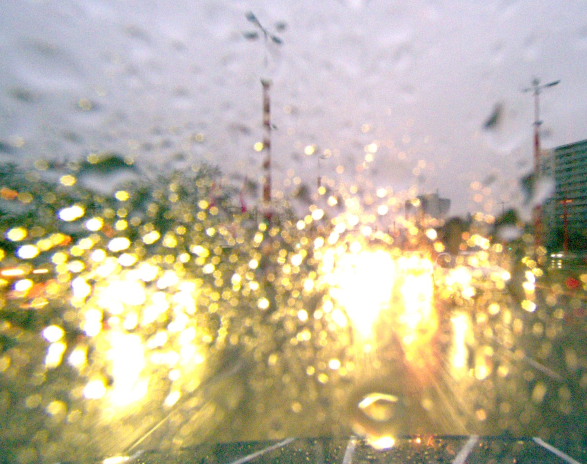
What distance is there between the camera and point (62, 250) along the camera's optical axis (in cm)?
6845

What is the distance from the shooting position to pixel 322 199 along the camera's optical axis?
40624 mm

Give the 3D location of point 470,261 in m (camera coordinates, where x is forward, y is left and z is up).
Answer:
(10.69, -5.79, -0.93)

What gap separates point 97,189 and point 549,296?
62.5m

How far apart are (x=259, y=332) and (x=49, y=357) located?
3555 millimetres

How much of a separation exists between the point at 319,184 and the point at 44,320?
32.3 m

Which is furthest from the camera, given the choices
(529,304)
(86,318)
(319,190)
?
(319,190)

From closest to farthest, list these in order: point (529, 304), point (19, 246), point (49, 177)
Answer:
point (529, 304)
point (49, 177)
point (19, 246)

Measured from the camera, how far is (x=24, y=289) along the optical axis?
19.2m

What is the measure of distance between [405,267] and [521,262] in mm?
8131

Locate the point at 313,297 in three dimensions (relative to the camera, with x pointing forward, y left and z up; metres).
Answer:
(13.54, -0.90, -2.50)

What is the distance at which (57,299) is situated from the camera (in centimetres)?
1537

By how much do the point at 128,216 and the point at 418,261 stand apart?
64.9 ft

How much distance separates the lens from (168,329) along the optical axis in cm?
992

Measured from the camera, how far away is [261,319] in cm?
937

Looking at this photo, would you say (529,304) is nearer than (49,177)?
Yes

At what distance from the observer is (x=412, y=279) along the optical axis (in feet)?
82.9

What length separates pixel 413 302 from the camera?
11.0 metres

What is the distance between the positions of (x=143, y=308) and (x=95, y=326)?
1070mm

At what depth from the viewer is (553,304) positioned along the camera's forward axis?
892 centimetres

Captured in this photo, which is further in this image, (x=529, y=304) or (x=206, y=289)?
(x=206, y=289)

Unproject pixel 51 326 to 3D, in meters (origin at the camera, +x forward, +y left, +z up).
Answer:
(9.85, 5.78, -2.38)

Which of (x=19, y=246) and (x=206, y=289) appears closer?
(x=206, y=289)
